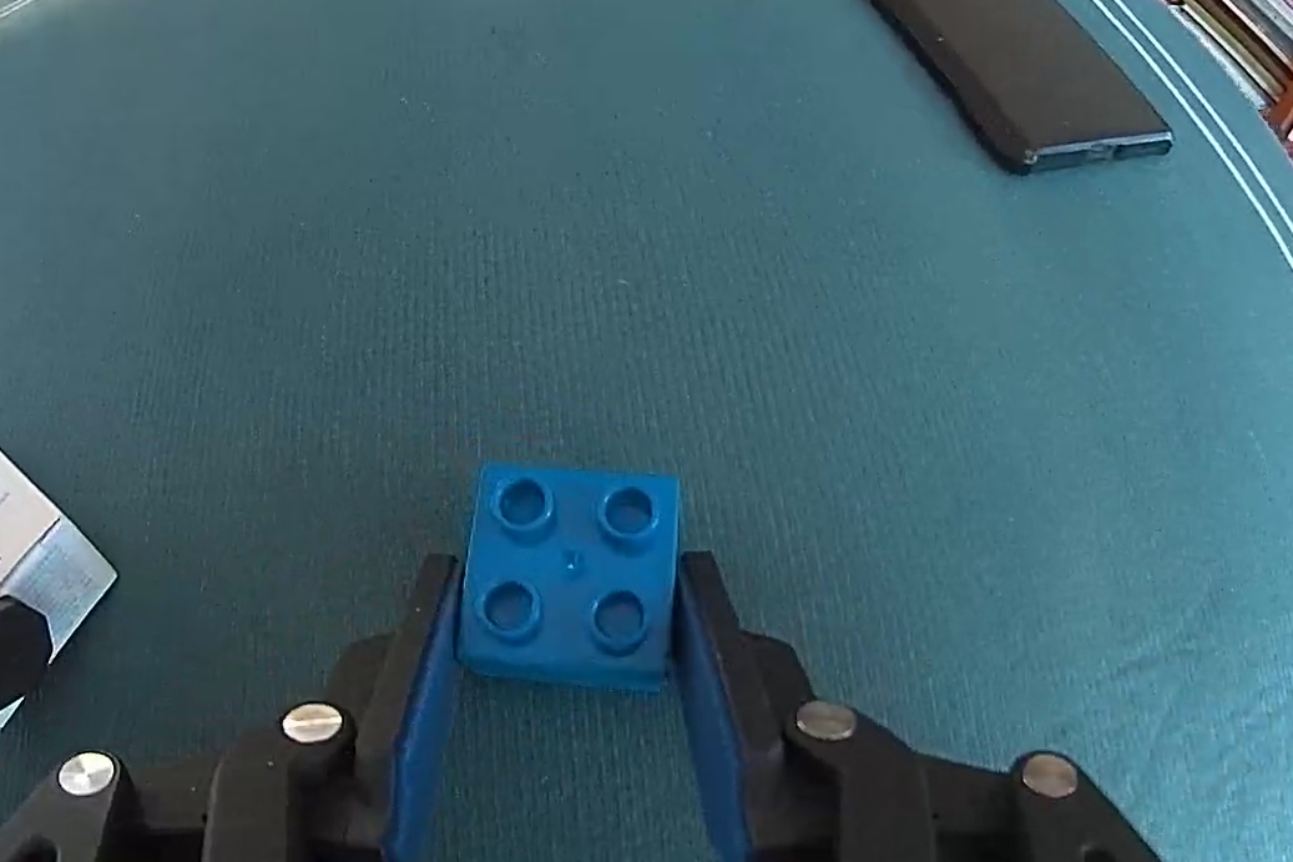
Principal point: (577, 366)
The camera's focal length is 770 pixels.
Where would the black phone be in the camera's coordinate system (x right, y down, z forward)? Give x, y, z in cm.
(12.8, -11.6, 19.9)
